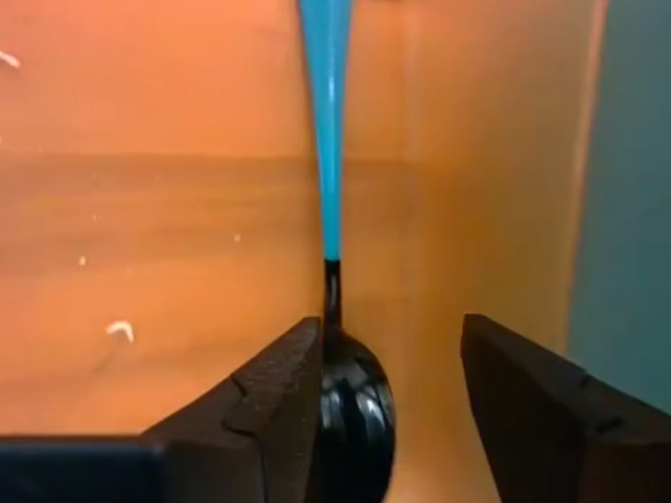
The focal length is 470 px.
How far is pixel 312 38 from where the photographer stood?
130 millimetres

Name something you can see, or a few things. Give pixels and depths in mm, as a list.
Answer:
- blue handle (323, 132): 138 mm
- orange tray (100, 205): 129 mm

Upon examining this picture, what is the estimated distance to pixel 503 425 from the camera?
8.2 cm

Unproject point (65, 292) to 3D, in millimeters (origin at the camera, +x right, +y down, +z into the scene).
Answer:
(-75, 11, 132)

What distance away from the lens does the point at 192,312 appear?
0.472 ft

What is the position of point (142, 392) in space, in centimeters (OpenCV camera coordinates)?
(-6.0, 4.4, 14.7)

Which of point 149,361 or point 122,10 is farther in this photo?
point 149,361

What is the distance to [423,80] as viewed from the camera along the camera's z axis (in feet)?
0.46

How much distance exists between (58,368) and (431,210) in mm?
122

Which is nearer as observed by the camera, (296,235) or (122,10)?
(122,10)

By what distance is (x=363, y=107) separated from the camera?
0.14m

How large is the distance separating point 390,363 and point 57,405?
0.348 ft

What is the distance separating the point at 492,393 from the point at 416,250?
76mm

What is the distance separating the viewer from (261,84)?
0.13 m

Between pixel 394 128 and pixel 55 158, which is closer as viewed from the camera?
pixel 55 158

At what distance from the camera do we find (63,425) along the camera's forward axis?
0.471 feet

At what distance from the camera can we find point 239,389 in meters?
0.07

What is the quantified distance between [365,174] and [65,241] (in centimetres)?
8.7
